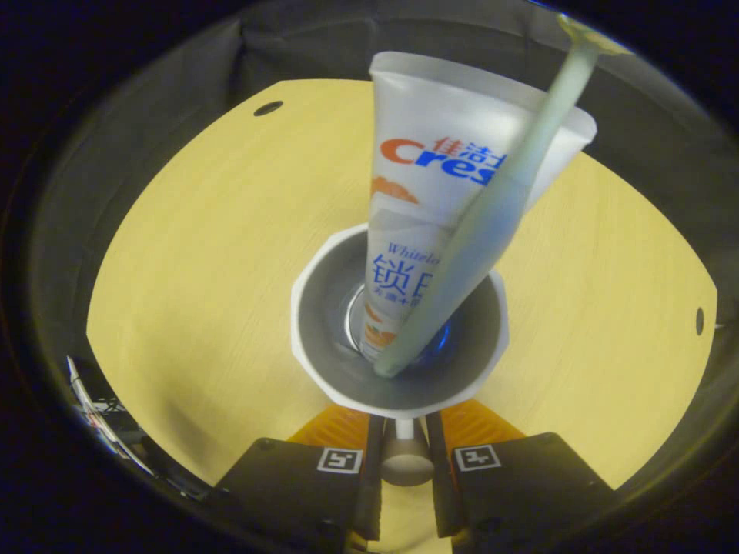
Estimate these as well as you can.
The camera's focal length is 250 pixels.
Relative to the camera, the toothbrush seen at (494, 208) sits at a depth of 1.6 inches.
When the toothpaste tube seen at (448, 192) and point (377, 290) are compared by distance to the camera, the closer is the toothpaste tube seen at (448, 192).
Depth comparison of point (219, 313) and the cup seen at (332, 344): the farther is point (219, 313).
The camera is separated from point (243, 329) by 7.6 inches.
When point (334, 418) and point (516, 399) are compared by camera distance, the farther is point (516, 399).
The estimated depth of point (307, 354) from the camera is 3.1 inches.
